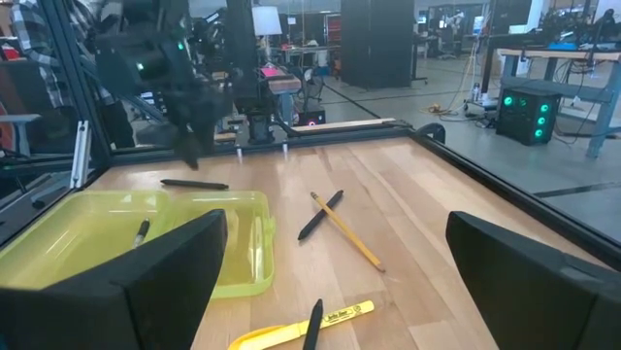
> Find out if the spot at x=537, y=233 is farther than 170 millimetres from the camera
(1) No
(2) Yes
2
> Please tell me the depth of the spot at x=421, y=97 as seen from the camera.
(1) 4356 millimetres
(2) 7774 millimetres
1
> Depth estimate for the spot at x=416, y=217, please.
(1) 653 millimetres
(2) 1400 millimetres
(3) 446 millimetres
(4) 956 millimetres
3
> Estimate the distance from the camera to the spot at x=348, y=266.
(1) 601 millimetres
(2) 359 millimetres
2
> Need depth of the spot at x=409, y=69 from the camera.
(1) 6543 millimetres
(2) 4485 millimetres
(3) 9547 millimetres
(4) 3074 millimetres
2
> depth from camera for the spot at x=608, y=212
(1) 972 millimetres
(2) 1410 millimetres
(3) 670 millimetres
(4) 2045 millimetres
4
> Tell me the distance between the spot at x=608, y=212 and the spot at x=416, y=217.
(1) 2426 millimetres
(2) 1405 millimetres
1
